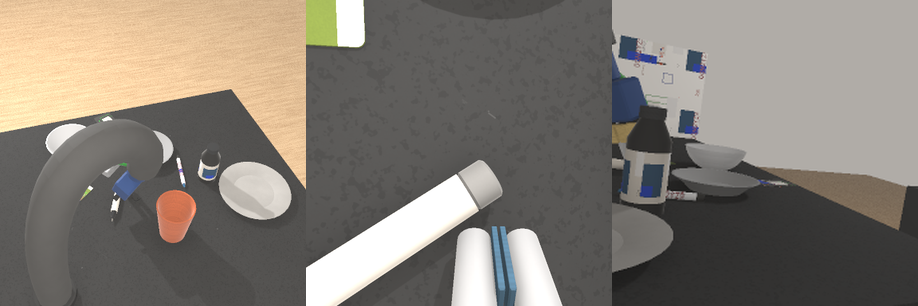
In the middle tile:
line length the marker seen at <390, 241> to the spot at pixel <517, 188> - 2.2 inches
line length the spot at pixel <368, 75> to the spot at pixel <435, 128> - 1.3 inches
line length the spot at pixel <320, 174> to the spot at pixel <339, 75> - 1.5 inches
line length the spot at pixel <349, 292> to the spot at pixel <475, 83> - 3.5 inches
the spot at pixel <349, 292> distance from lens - 2.8 inches
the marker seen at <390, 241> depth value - 2.8 inches
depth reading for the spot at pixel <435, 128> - 3.5 inches
